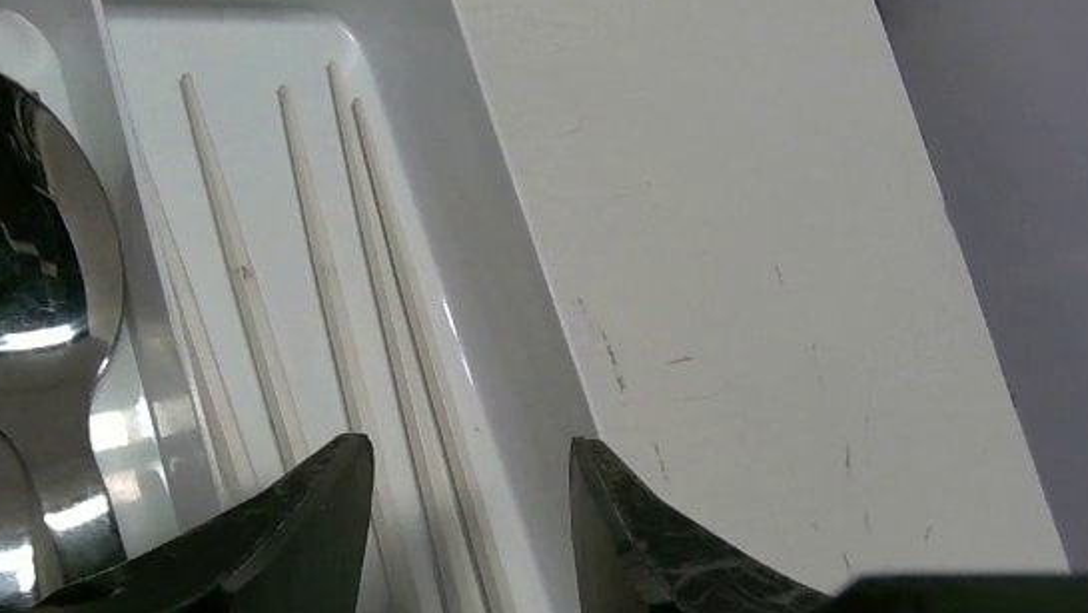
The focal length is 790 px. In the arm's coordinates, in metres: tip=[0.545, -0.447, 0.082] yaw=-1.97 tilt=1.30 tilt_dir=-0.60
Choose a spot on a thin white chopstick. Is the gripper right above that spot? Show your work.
Thin white chopstick: at (282, 414)
Spot straight below the gripper: (351, 495)
Gap right in the picture ≈ -0.020 m
Gap up in the picture ≈ 0.017 m
Picture right, in the arm's axes = (cos(yaw), sin(yaw)) = (cos(-1.97), sin(-1.97)) = (-0.389, -0.921)
Picture up, in the arm's axes = (-sin(yaw), cos(yaw)) = (0.921, -0.389)
Move = gap right × picture right + gap up × picture up = -0.020 × (-0.389, -0.921) + 0.017 × (0.921, -0.389) = (0.023, 0.012) m
New position = tip + move = (0.545, -0.447) + (0.023, 0.012) = (0.568, -0.435) m
Distance to move = √(0.023² + 0.012²) = 0.026 m
Lined up (within 0.02 m)? 0.026 ≥ 0.02, so no
